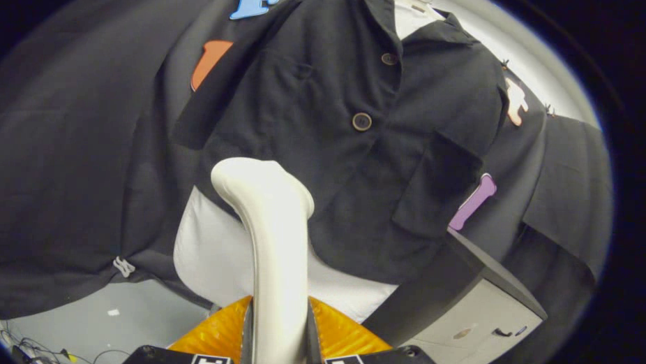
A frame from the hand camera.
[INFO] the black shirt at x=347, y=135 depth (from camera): 26.5cm.
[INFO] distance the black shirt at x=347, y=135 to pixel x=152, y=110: 90.4cm.
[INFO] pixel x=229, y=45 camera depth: 69.4cm.
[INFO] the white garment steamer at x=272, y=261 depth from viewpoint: 12.1cm.
